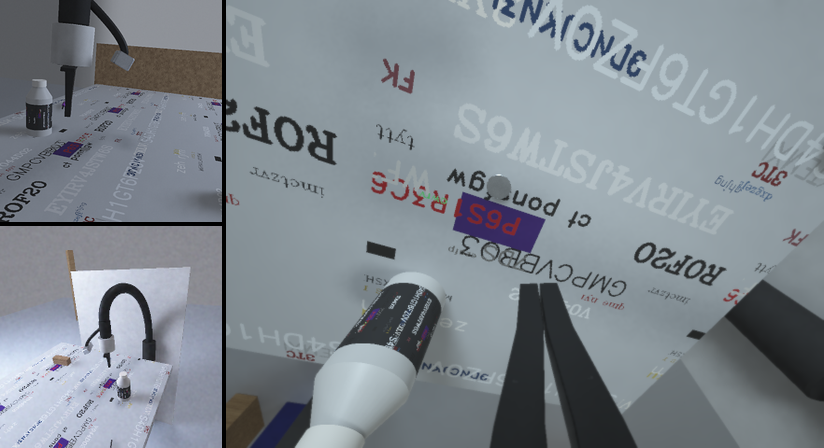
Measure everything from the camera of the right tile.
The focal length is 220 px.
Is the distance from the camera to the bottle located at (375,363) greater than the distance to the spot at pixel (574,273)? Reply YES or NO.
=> NO
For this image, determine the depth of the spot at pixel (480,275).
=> 0.210 metres or so.
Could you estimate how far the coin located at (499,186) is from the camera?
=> It's roughly 0.171 metres from the lens.
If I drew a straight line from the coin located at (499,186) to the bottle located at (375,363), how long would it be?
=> Around 0.138 metres, point to point.
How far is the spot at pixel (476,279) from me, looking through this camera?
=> Depth: 0.212 metres.
